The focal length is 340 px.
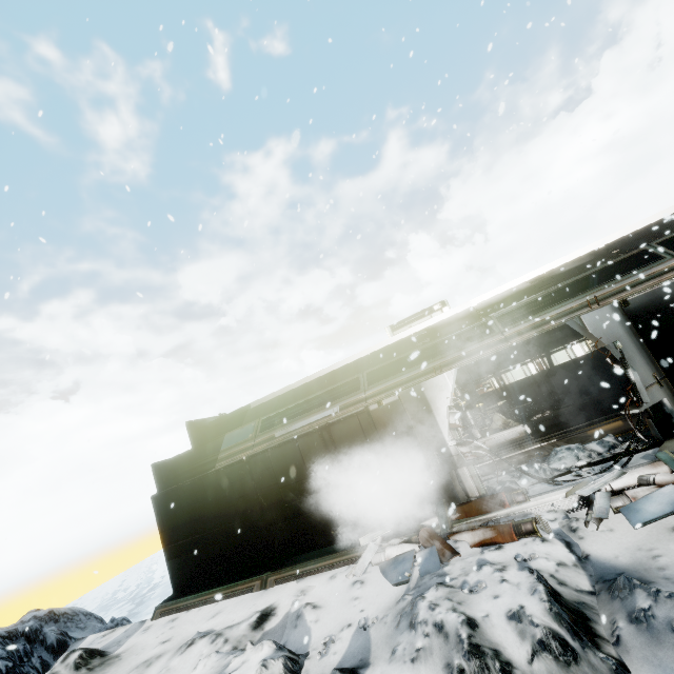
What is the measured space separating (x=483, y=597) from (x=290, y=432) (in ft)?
19.6

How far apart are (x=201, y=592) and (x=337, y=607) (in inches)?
184

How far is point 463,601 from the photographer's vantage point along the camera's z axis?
4.11 m

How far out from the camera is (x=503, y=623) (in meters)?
3.67

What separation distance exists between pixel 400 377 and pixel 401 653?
5.38 metres

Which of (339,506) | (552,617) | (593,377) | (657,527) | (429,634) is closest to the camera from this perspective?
(552,617)

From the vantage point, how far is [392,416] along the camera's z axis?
8.11 metres

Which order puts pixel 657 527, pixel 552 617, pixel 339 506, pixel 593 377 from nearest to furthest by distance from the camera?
1. pixel 552 617
2. pixel 657 527
3. pixel 339 506
4. pixel 593 377

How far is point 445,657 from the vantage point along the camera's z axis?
3572 mm

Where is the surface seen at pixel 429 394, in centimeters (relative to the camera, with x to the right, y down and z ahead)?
(200, 124, 730)

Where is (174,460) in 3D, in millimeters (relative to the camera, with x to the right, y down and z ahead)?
(-5409, 4114, 11203)

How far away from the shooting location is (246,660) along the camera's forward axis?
190 inches

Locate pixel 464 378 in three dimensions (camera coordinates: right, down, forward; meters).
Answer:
(5.79, 1.88, 15.25)

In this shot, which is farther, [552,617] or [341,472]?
[341,472]

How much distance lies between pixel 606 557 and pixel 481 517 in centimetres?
213

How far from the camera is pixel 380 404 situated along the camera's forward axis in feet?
27.1

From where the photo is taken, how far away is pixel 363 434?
26.5 feet

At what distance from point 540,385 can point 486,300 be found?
259 inches

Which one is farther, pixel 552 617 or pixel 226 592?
pixel 226 592

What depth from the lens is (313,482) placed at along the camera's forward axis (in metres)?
8.39

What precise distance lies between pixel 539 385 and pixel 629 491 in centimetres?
995

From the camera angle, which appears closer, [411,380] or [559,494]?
[559,494]

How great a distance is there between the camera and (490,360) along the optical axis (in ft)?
49.2
